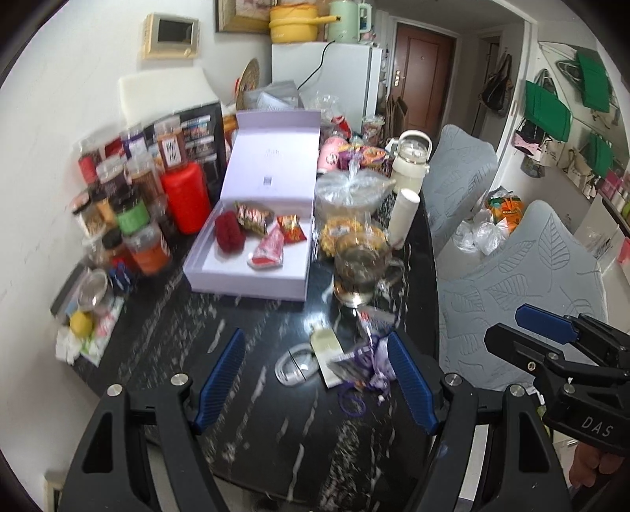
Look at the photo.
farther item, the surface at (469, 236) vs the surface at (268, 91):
the surface at (469, 236)
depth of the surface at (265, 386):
31.8 centimetres
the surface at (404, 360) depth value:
9.3 centimetres
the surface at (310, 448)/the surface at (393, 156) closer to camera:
the surface at (310, 448)
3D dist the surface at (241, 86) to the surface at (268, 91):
9.8 centimetres
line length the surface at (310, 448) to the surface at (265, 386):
11.3 centimetres
